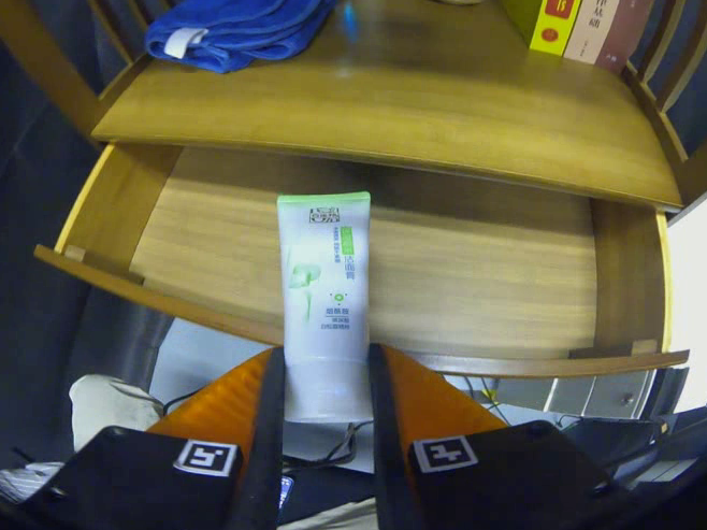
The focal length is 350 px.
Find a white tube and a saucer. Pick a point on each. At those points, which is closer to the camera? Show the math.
White tube: at (330, 340), depth ≈ 12.9 cm
Saucer: at (459, 1), depth ≈ 32.6 cm
Compare the depths: 12.9 < 32.6
Closer: white tube
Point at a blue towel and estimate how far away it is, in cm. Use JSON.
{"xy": [254, 15], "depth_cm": 26.0}
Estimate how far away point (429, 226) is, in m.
0.34
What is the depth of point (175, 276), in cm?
34.8
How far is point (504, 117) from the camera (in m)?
0.23
